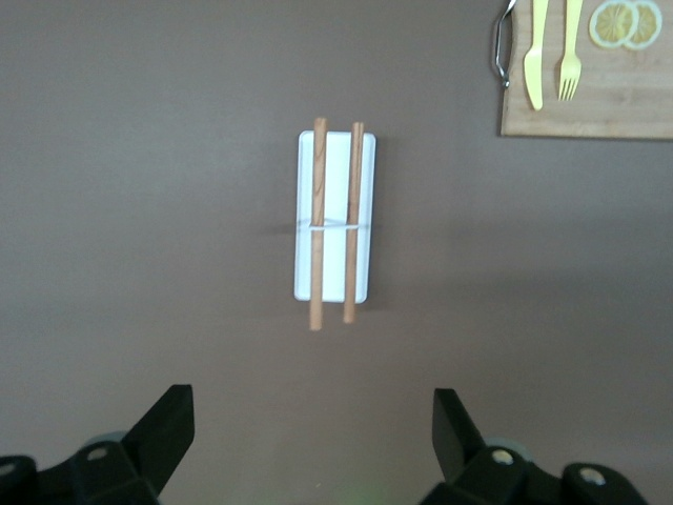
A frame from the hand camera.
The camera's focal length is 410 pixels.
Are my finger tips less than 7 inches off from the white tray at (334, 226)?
nope
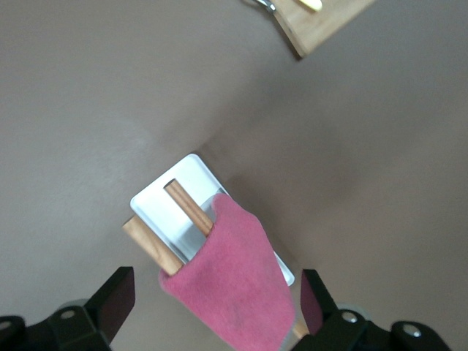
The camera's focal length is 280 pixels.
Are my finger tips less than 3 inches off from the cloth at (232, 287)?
nope
